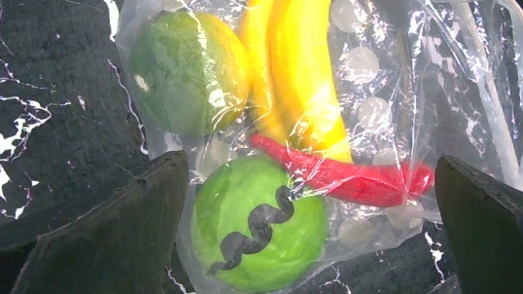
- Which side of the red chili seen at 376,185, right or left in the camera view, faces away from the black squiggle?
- Right.
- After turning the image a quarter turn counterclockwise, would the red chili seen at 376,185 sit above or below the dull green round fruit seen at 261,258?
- Above.
